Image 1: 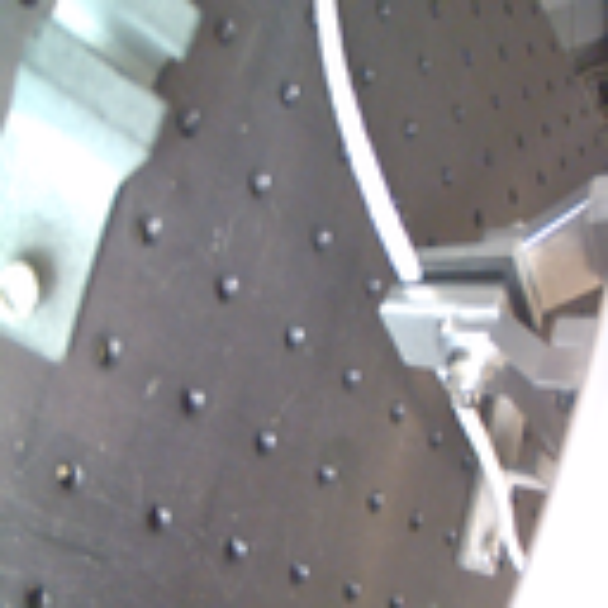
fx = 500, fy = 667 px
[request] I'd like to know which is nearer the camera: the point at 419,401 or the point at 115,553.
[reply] the point at 115,553
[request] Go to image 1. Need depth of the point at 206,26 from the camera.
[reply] roughly 5.1 in
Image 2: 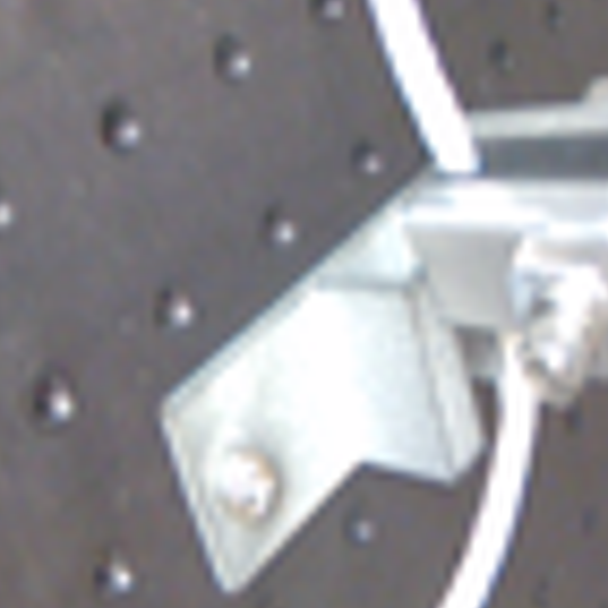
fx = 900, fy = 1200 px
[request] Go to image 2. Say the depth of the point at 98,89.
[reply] roughly 5.5 in
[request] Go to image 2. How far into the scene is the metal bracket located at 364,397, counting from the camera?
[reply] roughly 6.6 in
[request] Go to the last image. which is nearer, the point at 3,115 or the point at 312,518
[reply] the point at 3,115
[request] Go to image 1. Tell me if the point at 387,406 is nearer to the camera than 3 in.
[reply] nope
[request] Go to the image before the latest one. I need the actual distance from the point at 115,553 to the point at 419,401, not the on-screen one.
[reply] roughly 4.5 in
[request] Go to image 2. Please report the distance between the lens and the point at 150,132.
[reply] roughly 5.8 in
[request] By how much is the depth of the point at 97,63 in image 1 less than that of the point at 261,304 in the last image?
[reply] 3.0 in
